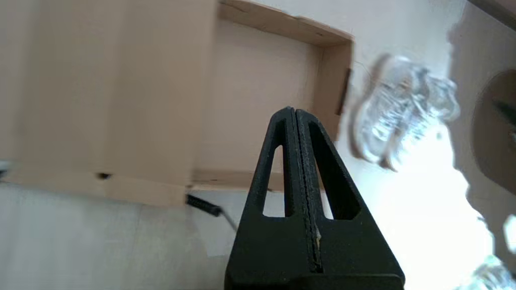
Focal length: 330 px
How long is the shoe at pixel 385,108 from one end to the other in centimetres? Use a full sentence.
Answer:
Measured end to end, the shoe at pixel 385,108 is approximately 29.9 centimeters.
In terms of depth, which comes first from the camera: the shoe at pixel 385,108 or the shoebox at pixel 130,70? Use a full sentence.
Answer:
Of the two, the shoe at pixel 385,108 and the shoebox at pixel 130,70, the one nearest the camera is the shoebox.
